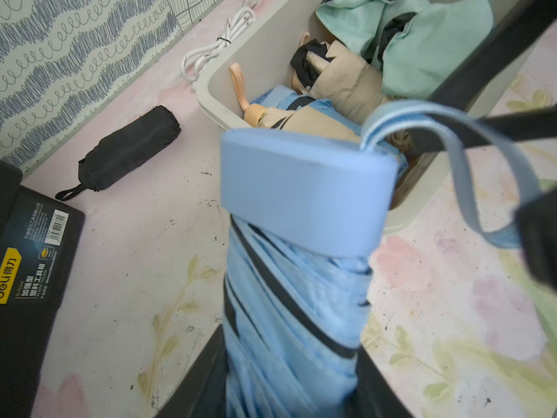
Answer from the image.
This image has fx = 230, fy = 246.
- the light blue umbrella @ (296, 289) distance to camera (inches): 2.5
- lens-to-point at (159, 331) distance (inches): 11.4
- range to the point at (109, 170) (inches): 13.4
